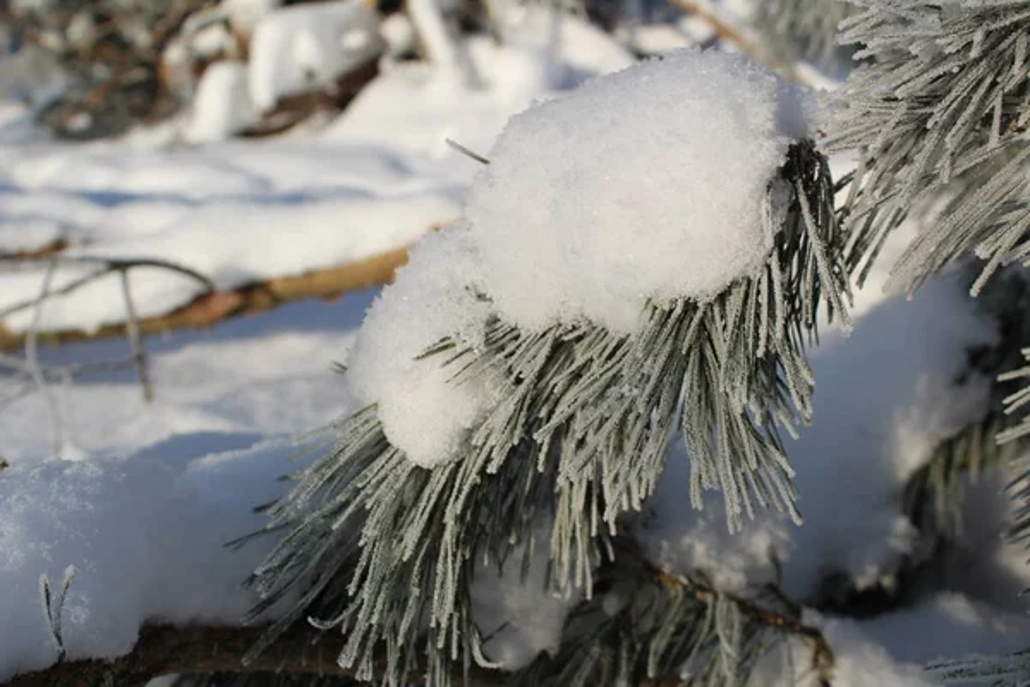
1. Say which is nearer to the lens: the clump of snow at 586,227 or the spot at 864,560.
the clump of snow at 586,227
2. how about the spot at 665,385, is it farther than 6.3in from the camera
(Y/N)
Y
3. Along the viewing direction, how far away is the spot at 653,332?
34.1cm
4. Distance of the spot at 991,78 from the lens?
32.6cm
